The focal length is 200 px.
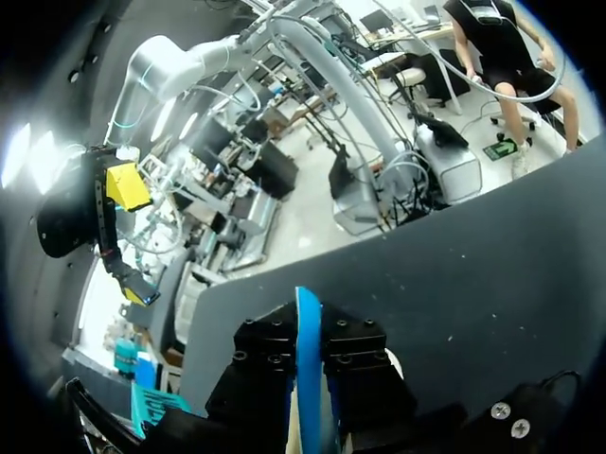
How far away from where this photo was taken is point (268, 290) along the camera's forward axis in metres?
0.328

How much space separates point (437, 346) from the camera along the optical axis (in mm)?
126

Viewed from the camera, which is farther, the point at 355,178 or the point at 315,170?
the point at 315,170

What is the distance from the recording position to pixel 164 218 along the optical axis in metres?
2.713

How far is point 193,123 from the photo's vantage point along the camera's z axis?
13.776 feet

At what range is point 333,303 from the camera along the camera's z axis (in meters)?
0.230

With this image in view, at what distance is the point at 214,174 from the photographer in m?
2.102

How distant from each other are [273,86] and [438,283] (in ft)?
14.951

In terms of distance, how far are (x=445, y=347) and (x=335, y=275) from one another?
16.0 cm

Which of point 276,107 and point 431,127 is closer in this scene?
point 431,127

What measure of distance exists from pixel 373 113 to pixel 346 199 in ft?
1.465

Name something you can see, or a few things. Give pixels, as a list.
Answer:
- thin blue insole (307, 308)

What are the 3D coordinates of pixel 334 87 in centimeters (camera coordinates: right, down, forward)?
(10.1, -56.6, 62.6)

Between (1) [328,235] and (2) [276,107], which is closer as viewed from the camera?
(1) [328,235]

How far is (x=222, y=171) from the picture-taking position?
6.576 ft

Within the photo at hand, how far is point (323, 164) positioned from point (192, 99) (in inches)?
176.47

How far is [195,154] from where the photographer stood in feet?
6.085

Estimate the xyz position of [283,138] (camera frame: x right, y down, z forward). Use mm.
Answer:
(-515, -1926, 3757)
